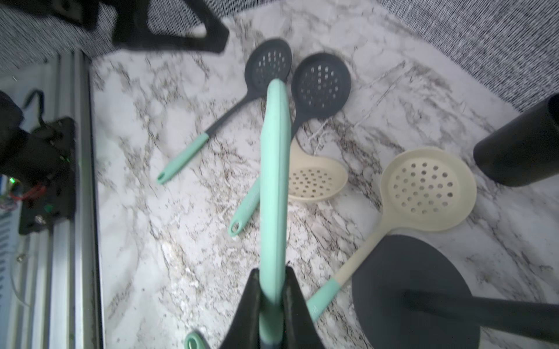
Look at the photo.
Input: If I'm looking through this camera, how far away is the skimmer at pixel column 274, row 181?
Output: 7.2cm
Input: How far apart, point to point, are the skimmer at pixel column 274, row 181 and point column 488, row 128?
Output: 46.7cm
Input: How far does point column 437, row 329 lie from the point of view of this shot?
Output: 22.3cm
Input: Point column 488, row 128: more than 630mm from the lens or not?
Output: no
